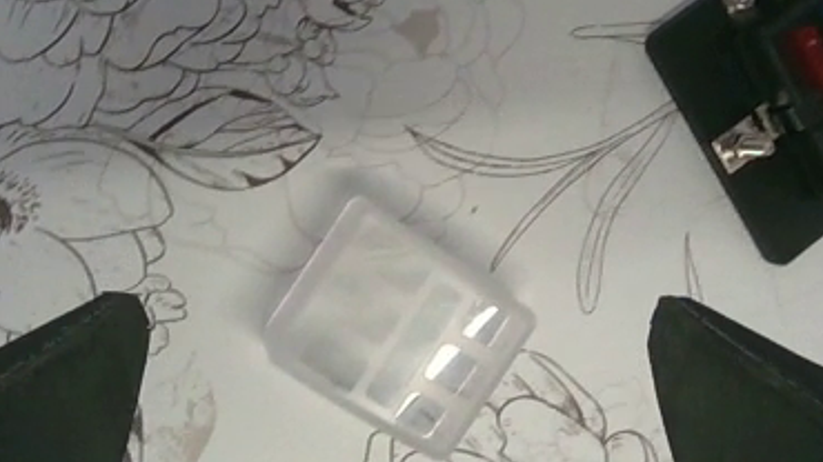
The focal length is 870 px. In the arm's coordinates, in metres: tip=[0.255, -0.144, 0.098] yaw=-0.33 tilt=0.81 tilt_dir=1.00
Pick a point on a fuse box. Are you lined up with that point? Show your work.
Fuse box: at (819, 85)
Going straight down, the gripper lands at: (302, 239)
Gap right in the image ≈ 0.142 m
Gap up in the image ≈ 0.041 m
Image right, in the arm's axes = (cos(yaw), sin(yaw)) = (cos(-0.33), sin(-0.33)) = (0.946, -0.324)
Image up, in the arm's axes = (-sin(yaw), cos(yaw)) = (0.324, 0.946)
Move = gap right × image right + gap up × image up = 0.142 × (0.946, -0.324) + 0.041 × (0.324, 0.946) = (0.148, -0.007) m
Target = tip + move = (0.255, -0.144) + (0.148, -0.007) = (0.403, -0.151) m
Length of the move = √(0.148² + (-0.007)²) = 0.148 m
Lined up (within 0.02 m)? 0.148 ≥ 0.02, so no
